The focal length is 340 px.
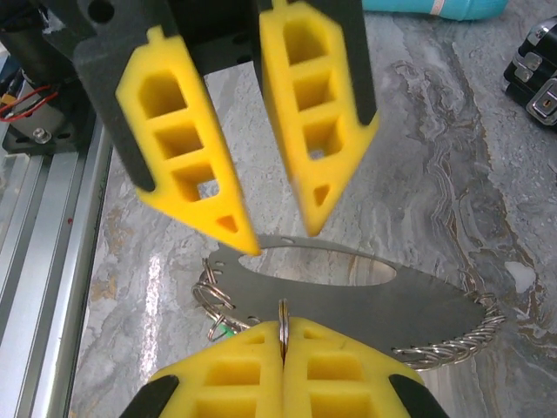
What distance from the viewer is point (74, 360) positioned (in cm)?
20.9

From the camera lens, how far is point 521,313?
0.214m

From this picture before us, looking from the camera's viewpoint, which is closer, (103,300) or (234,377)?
(234,377)

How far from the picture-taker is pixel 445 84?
319 mm

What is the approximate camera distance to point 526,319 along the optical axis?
0.212 m

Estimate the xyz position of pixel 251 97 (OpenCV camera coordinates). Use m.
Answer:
(-0.026, -0.105, 0.317)

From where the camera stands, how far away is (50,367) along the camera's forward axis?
207 mm

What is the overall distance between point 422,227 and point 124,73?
0.725 feet

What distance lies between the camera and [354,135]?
93mm

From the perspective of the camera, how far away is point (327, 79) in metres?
0.091

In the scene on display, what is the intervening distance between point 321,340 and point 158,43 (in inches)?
3.17

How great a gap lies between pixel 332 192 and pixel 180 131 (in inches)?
1.75

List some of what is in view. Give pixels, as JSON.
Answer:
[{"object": "flat dark oval metal plate", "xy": [374, 300]}]

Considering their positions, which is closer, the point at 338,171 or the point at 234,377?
the point at 234,377

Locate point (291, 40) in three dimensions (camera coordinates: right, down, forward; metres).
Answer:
(0.003, -0.044, 0.088)

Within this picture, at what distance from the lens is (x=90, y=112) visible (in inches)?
12.05

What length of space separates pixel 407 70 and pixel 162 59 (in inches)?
12.12

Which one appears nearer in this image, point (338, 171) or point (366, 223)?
point (338, 171)
